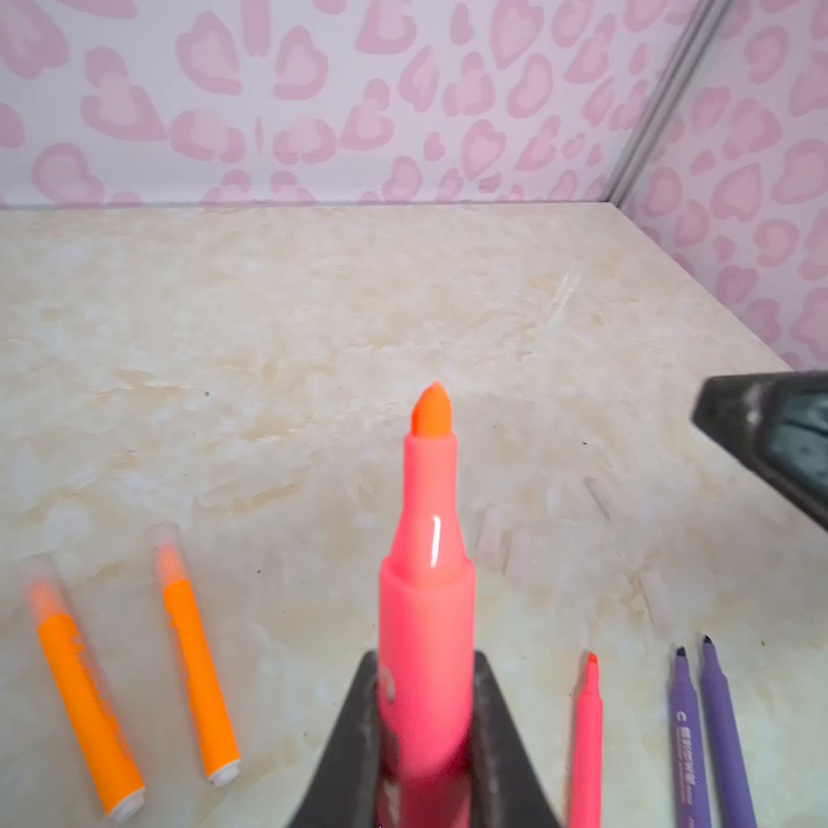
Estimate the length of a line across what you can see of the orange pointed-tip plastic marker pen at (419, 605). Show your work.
Physical size ≈ 1.4 cm
Edges: (379, 604), (474, 607)
Apparent size = √((474 − 379)² + (607 − 604)²) = 95 px
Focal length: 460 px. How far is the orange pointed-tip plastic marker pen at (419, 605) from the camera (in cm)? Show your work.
Depth = focal length × physical size ÷ apparent size = 460 × 1.4 ÷ 95 = 6.8 cm
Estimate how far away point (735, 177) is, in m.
0.663
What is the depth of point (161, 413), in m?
0.342
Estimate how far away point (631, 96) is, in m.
0.702
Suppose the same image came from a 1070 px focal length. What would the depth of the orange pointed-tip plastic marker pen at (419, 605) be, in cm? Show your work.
Depth = focal length × physical size ÷ apparent size = 1070 × 1.4 ÷ 95 = 15.8 cm
